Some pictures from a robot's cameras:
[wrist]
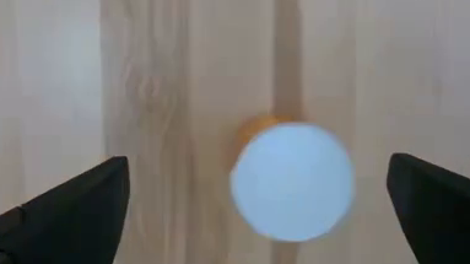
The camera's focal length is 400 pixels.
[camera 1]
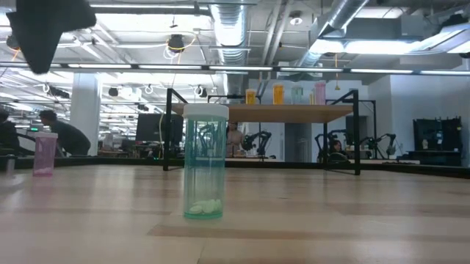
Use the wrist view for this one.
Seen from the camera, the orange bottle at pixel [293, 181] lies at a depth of 14.9 centimetres.
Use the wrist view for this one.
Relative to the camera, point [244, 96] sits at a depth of 20.9 centimetres.
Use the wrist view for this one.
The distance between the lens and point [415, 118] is 21.6 centimetres.
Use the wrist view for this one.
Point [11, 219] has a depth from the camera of 7.0 centimetres.
